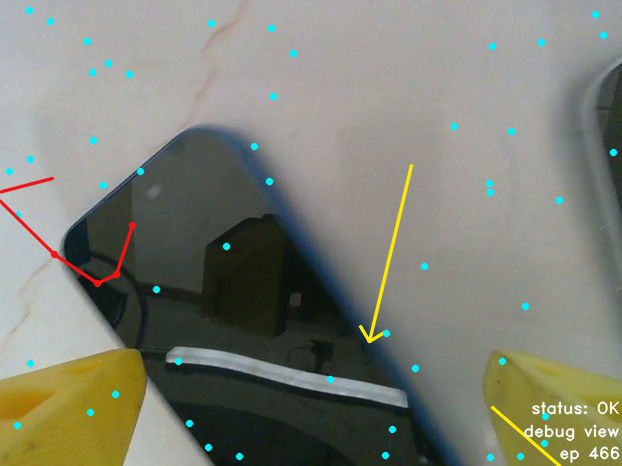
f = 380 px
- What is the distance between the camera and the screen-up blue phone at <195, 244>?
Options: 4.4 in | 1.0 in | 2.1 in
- 4.4 in
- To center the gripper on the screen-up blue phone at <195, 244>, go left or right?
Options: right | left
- left
